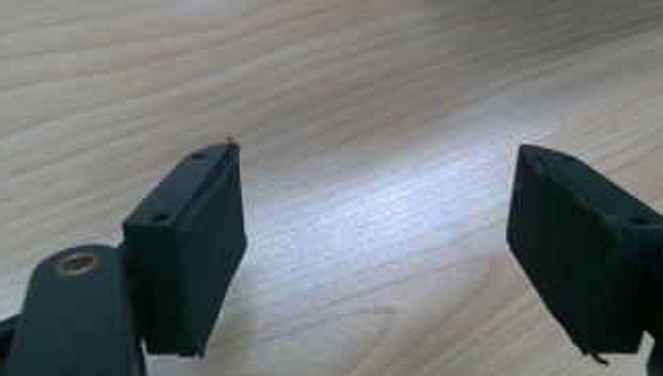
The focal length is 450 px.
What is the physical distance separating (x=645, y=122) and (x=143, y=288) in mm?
200

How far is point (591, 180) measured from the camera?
8.2cm

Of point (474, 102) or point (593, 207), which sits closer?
point (593, 207)

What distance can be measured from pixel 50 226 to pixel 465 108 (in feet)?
0.470

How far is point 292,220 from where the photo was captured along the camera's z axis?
0.456 ft

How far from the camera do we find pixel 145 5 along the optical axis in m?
0.172

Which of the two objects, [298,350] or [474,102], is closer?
[298,350]

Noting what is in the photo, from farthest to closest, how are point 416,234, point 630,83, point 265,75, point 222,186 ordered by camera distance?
point 630,83 > point 265,75 > point 416,234 > point 222,186

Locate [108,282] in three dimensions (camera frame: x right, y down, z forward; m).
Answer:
(-0.033, 0.014, 0.068)

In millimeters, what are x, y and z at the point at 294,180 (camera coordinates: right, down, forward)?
(-12, -2, 145)

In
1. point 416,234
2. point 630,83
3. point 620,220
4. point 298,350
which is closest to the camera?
point 620,220

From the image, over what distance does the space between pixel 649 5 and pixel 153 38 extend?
0.791 ft

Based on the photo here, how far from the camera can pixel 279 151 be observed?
150 millimetres

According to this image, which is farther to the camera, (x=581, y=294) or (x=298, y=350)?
(x=298, y=350)

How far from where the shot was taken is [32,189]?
13.3 cm

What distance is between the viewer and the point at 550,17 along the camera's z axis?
20.6 cm

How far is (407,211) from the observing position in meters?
0.146

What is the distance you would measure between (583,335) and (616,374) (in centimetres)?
7.0

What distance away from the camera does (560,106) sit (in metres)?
0.179

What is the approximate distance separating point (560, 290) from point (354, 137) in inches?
3.50

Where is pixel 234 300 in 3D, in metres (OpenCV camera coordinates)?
(-0.027, 0.031, 0.125)

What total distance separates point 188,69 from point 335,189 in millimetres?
69

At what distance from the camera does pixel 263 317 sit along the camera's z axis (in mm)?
124
